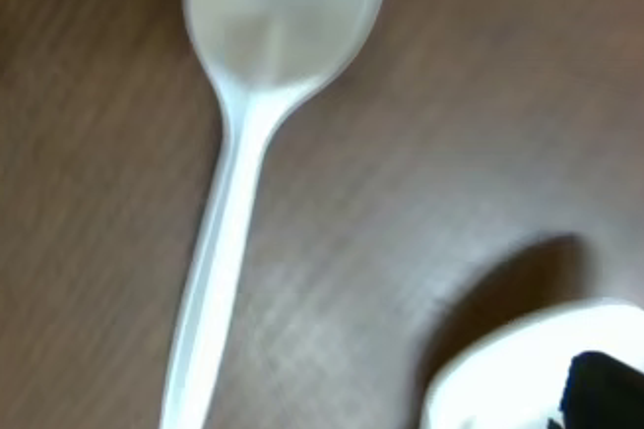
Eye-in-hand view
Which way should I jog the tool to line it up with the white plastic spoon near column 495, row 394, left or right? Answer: Right, I think.
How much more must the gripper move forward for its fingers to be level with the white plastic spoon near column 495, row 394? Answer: 48 millimeters or so.
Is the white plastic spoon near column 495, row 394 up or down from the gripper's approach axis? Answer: Move the gripper down.
